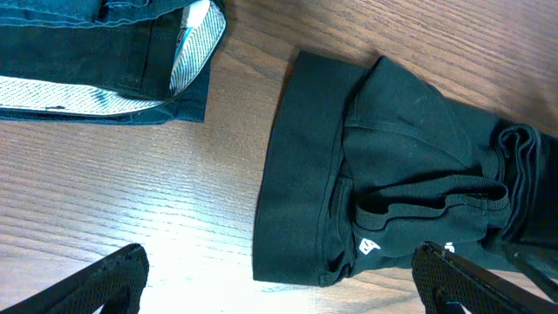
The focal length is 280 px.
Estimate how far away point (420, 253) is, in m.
0.091
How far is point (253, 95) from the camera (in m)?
0.251
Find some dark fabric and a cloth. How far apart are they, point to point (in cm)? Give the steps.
Dark fabric: at (117, 59), depth ≈ 16.7 cm
Cloth: at (402, 169), depth ≈ 27.0 cm
Difference in the image plane ≈ 22.4 cm
Depth difference = 27.0 - 16.7 = 10.3 cm
Distance = √(difference in the image plane² + depth difference²) = √(22.4² + 10.3²) = 24.7 cm
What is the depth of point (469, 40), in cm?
30.0
